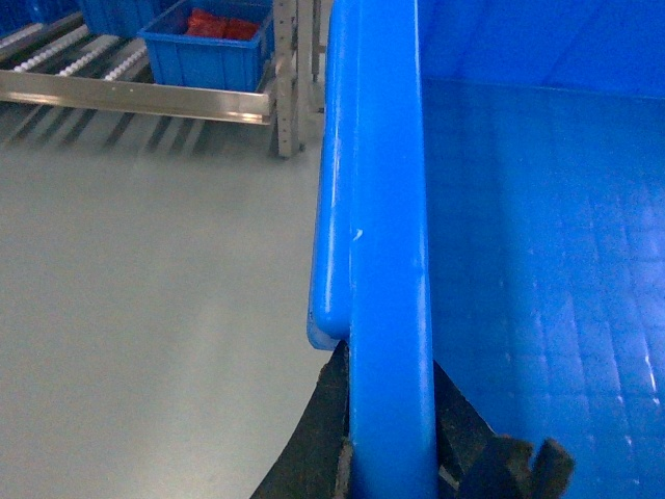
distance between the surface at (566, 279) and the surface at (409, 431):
8 in
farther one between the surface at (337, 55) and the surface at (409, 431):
the surface at (337, 55)
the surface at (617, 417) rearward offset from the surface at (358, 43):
5 in
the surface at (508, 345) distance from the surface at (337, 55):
8 in
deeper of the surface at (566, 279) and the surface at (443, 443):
the surface at (566, 279)
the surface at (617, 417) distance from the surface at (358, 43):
9 in
